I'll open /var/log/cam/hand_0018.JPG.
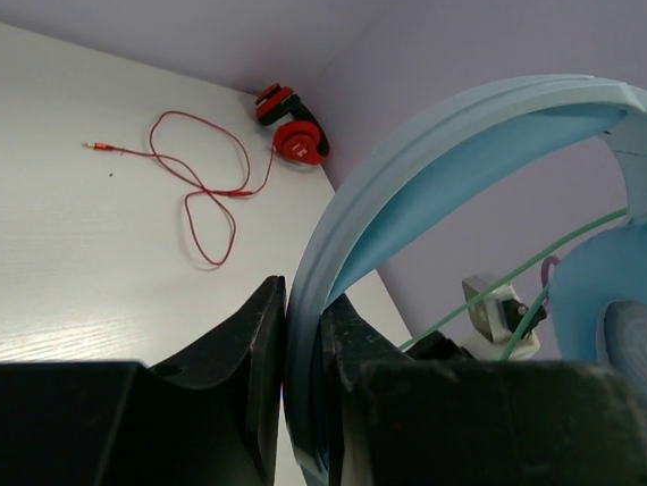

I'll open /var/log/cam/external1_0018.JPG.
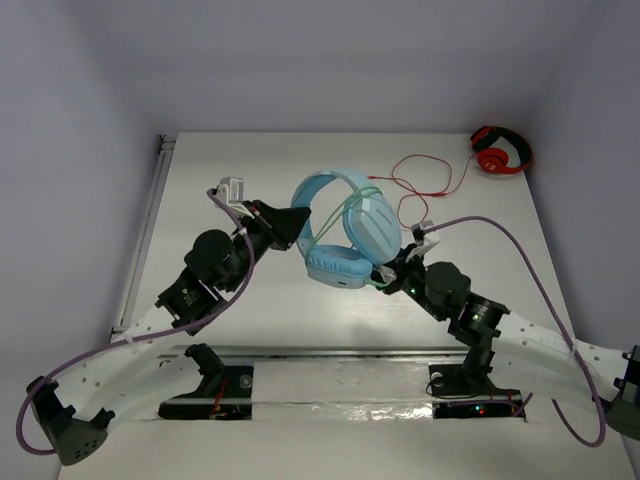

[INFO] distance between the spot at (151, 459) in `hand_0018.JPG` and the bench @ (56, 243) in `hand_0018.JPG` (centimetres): 48
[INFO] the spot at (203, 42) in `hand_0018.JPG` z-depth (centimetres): 72
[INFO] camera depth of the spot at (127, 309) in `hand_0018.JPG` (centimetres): 46
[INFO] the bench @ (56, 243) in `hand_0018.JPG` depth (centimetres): 44
